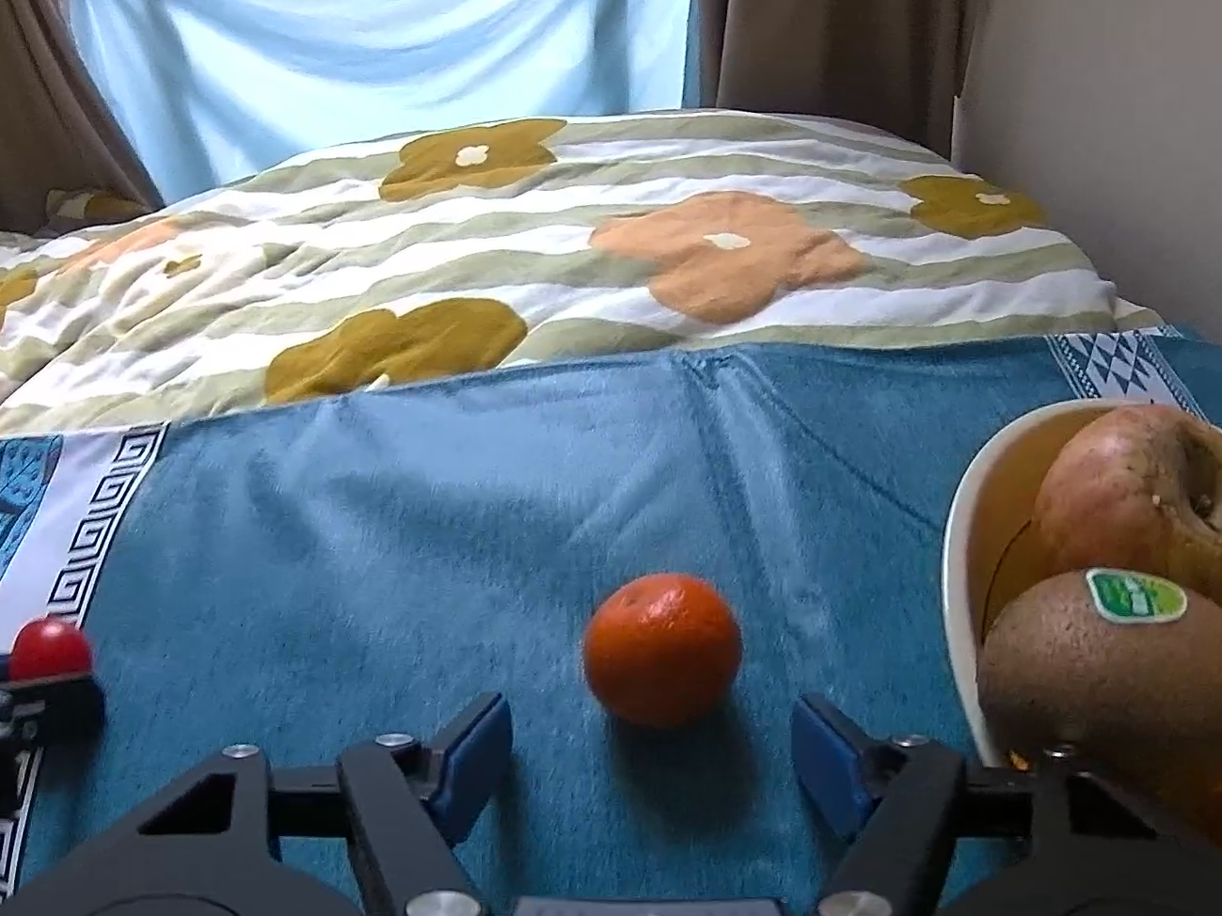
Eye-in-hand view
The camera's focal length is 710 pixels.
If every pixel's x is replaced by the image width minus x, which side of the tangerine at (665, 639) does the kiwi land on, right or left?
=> left
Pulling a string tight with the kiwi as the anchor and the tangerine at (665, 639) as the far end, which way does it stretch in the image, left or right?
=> left
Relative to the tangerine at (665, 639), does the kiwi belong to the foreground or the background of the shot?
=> the foreground
